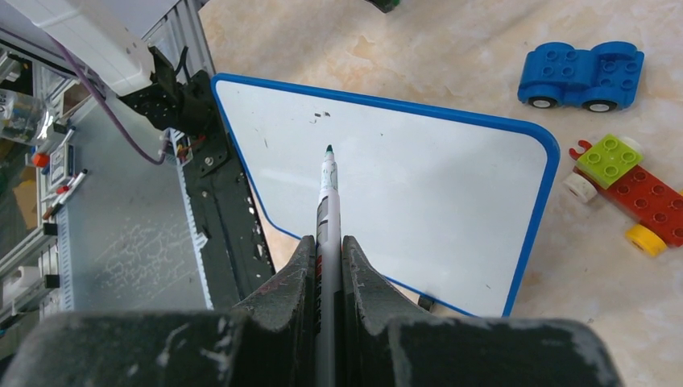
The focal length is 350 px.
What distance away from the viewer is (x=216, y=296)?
509 mm

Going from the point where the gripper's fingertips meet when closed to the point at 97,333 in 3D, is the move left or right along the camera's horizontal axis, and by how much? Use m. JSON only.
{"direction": "left", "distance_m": 0.019}

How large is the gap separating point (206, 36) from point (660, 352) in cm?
76.4

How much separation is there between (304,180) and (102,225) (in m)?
0.56

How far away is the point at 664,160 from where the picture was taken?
0.991ft

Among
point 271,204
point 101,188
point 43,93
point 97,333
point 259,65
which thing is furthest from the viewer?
point 43,93

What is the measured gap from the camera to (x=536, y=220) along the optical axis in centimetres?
22.0

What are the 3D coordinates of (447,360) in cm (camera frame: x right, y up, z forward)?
(0.9, -1.5, 3.1)

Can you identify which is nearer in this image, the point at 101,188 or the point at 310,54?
the point at 310,54

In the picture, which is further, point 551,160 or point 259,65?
point 259,65

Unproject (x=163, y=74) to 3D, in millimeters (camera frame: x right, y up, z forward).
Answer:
(-249, 168, 480)

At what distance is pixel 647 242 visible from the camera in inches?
10.94

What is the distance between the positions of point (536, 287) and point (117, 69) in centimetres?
53.0

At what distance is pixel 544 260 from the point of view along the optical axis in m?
0.33

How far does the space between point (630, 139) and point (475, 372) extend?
14.14 inches

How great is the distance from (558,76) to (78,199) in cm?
89.3

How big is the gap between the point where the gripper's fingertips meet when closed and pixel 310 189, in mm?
204

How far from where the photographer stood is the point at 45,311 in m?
0.72

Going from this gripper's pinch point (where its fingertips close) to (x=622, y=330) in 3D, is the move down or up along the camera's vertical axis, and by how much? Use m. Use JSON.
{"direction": "down", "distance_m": 0.094}

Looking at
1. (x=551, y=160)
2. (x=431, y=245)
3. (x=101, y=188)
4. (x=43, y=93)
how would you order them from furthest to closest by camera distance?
(x=43, y=93), (x=101, y=188), (x=431, y=245), (x=551, y=160)

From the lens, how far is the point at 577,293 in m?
0.31

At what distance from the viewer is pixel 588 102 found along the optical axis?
1.052 feet

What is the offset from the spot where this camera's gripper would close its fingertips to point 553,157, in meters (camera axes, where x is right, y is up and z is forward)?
(0.119, 0.041, 0.038)

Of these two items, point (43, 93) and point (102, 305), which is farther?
point (43, 93)

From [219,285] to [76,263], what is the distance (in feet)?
1.35

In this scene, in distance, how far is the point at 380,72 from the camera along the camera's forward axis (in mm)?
456

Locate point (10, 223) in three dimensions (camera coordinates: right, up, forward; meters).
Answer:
(-2.397, -0.201, 2.488)
